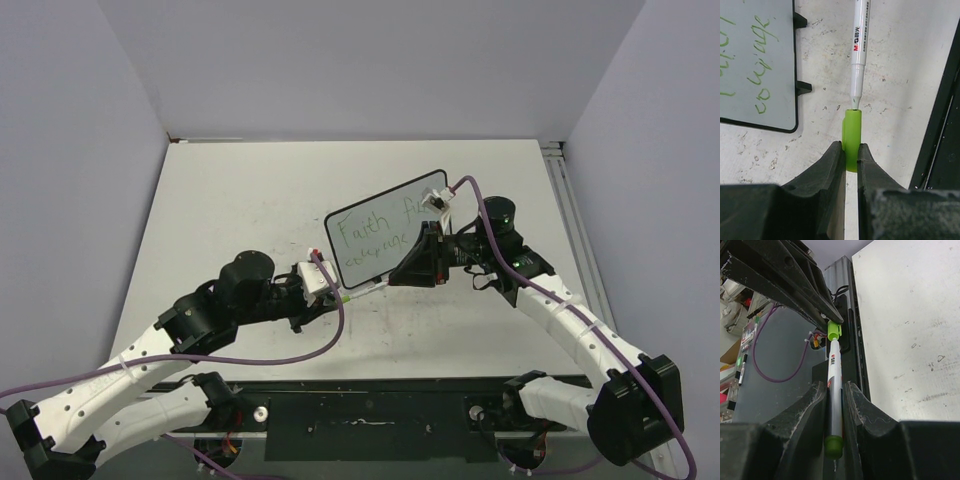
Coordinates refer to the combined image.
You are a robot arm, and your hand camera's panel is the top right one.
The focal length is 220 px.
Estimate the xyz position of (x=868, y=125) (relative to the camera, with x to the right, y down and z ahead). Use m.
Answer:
(0.050, 0.009, 0.370)

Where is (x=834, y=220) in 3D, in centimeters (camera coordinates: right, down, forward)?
(-0.2, 3.6, 7.6)

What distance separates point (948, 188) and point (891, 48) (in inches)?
10.45

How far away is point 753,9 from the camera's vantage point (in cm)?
33.6

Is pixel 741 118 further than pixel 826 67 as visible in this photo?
No

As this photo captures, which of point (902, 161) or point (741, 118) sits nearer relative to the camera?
point (741, 118)

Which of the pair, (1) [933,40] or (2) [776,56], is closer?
(2) [776,56]

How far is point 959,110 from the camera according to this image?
13.93 inches

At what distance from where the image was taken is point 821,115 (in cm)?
38.7

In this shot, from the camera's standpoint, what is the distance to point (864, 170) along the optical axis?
94 millimetres

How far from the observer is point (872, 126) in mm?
369

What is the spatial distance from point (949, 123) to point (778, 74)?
293 mm

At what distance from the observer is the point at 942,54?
0.38 meters

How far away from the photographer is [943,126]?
0.35m

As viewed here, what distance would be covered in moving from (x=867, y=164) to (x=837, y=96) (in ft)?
0.97

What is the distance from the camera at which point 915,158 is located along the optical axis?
34.5 cm

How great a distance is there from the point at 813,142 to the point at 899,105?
16.3 centimetres
